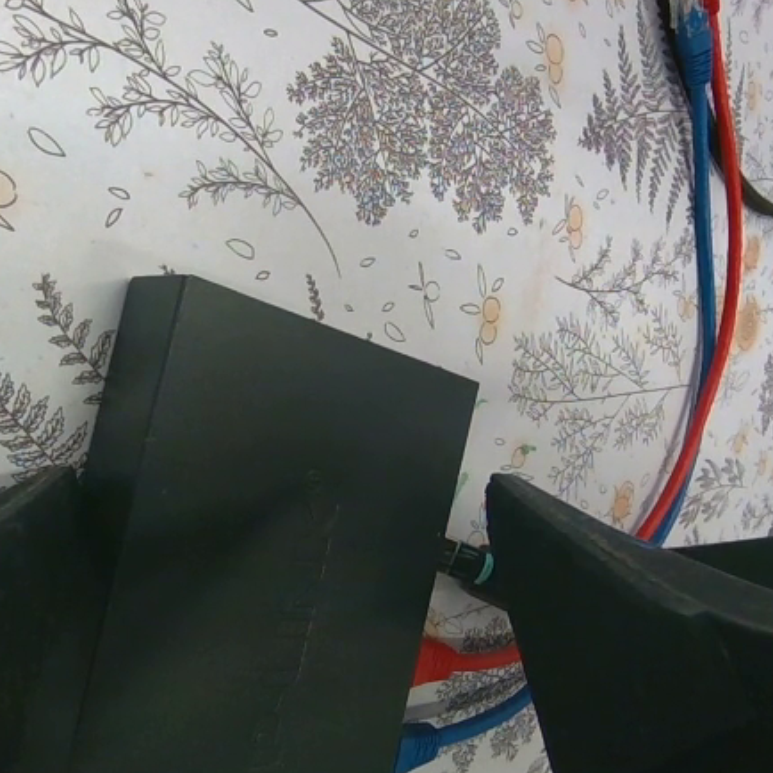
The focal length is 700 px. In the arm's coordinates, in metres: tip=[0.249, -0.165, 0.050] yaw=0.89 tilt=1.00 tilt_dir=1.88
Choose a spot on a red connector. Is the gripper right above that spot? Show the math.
Red connector: at (437, 663)
Spot straight below the gripper: (266, 484)
Gap right in the image ≈ 0.078 m
Gap up in the image ≈ -0.069 m
Image right, in the arm's axes = (cos(yaw), sin(yaw)) = (cos(0.89), sin(0.89)) = (0.629, 0.777)
Image up, in the arm's axes = (-sin(yaw), cos(yaw)) = (-0.777, 0.629)
Move = gap right × image right + gap up × image up = 0.078 × (0.629, 0.777) + (-0.069) × (-0.777, 0.629) = (0.103, 0.017) m
Target = tip + move = (0.249, -0.165) + (0.103, 0.017) = (0.352, -0.148) m
Distance to move = √(0.103² + 0.017²) = 0.104 m
Lined up (within 0.02 m)? 0.104 ≥ 0.02, so no
